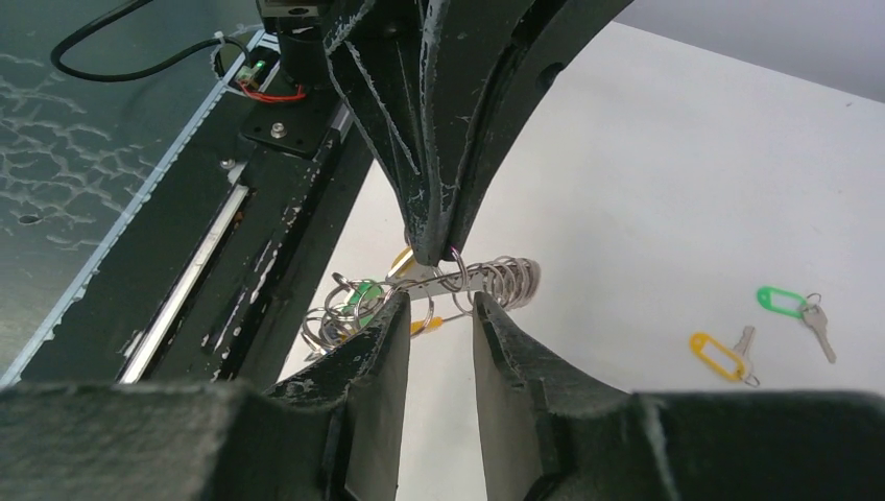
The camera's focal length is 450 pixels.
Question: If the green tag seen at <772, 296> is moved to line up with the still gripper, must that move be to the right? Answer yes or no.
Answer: no

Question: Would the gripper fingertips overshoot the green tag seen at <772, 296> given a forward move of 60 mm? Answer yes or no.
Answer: no

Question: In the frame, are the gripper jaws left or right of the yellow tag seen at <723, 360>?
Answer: left

